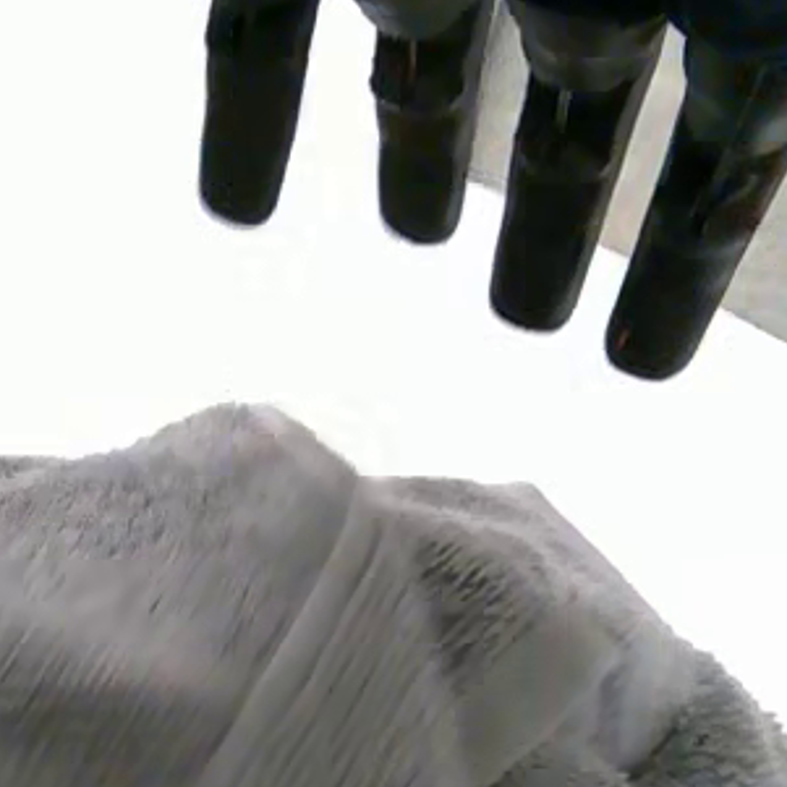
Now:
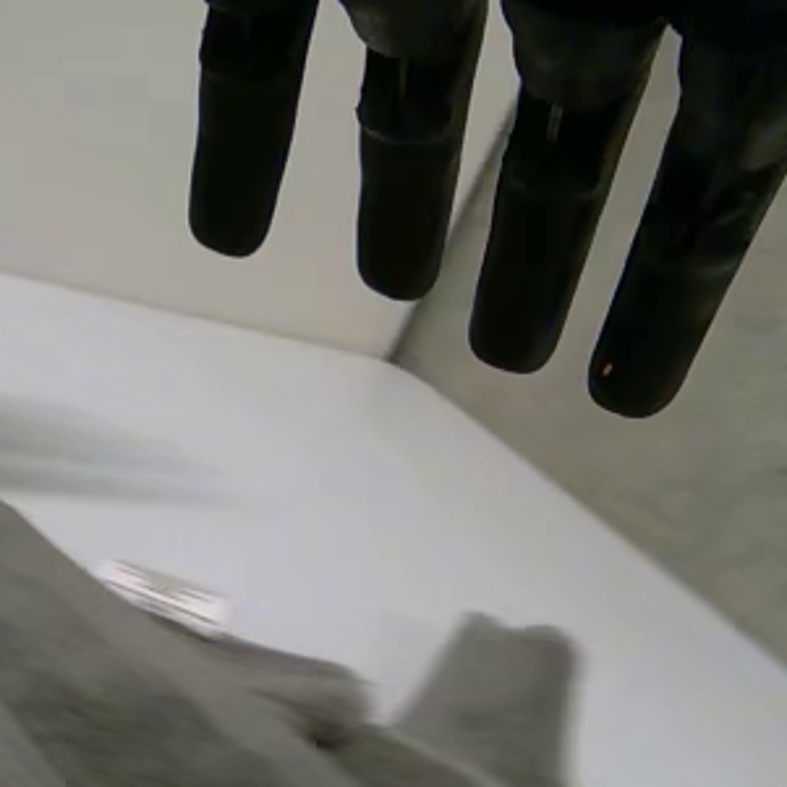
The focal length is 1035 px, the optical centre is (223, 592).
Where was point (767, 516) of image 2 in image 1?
out of view
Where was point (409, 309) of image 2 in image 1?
hidden
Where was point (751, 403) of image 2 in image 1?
out of view
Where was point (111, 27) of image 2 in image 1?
out of view
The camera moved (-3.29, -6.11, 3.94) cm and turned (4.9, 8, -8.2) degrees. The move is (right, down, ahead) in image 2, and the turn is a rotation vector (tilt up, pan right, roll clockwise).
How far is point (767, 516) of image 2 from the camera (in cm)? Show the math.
Match in image 1: out of view, so can't triangulate
Estimated depth ≈ 66.0 cm
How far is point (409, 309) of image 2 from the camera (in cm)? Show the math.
Match in image 1: hidden, so can't triangulate
Estimated depth ≈ 89.5 cm
